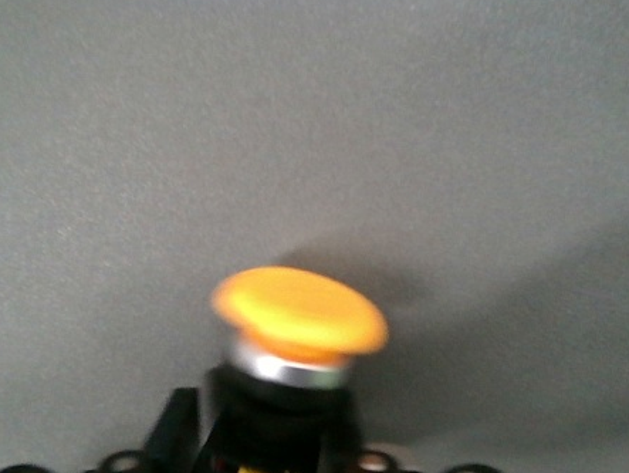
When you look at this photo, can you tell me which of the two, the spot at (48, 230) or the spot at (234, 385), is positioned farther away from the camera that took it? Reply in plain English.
It would be the spot at (48, 230).

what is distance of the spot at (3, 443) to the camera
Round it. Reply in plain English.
That's 17 centimetres.

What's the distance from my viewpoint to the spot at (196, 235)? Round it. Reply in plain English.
Around 15 centimetres.

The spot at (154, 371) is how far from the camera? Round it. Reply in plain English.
About 16 centimetres from the camera.

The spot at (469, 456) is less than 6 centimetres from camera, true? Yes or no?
No.

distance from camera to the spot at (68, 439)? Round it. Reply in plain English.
Roughly 17 centimetres.

